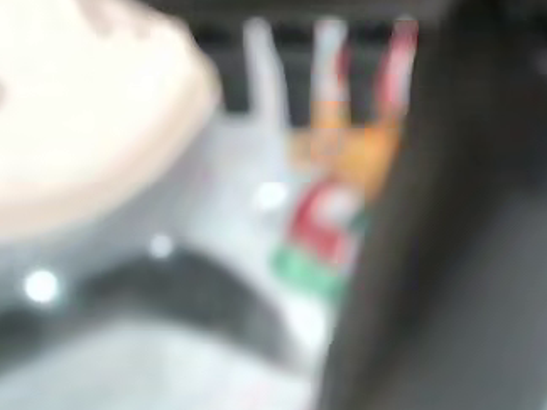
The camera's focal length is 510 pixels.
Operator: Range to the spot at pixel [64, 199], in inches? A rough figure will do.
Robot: ~10 inches.
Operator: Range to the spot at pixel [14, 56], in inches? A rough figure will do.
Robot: ~8 inches.
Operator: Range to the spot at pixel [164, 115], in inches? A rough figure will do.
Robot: ~10 inches.
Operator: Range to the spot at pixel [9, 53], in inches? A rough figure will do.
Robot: ~8 inches.
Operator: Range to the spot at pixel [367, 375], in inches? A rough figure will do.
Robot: ~3 inches.
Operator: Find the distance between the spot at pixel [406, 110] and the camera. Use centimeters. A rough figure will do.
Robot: ~6 centimeters.
